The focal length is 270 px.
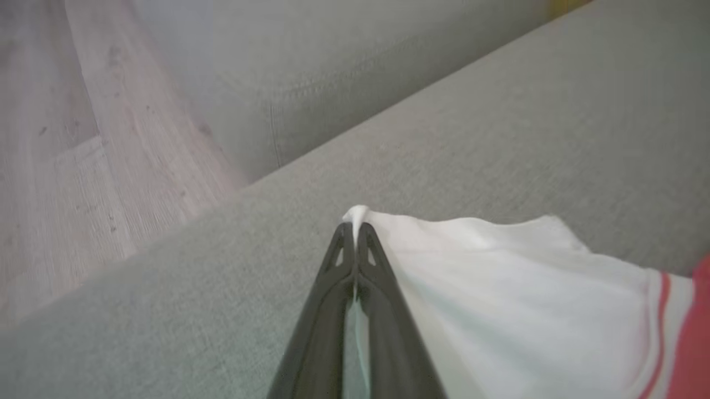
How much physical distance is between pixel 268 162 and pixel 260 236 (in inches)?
6.87

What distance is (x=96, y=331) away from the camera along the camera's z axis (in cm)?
13.4

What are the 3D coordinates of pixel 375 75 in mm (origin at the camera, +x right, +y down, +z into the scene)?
(22, -147, 290)

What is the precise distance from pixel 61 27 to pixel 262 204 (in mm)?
1601

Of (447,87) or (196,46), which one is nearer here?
(447,87)

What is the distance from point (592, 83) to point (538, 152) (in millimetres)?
94

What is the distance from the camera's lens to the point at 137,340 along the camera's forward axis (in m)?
0.128

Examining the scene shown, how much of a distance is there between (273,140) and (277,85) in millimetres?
55

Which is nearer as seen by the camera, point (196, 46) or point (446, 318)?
point (446, 318)

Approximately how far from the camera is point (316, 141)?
0.959 feet

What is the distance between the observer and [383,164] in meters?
0.175

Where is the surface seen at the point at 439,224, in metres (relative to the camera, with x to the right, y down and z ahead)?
(0.045, 0.007, 0.144)

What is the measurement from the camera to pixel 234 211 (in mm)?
170

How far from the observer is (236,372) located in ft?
0.378

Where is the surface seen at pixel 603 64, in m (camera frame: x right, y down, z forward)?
(0.200, -0.119, 0.206)

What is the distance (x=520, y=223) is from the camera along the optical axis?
140 millimetres

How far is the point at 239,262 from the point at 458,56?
34.4 centimetres

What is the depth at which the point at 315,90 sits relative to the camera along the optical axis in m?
0.273

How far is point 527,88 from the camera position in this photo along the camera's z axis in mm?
200

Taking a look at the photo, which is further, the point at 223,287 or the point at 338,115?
the point at 338,115

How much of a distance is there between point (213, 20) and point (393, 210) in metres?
0.333

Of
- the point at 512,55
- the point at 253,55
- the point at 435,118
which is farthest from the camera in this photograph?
the point at 253,55

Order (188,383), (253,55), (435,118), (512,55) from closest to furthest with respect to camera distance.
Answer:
(188,383)
(435,118)
(512,55)
(253,55)
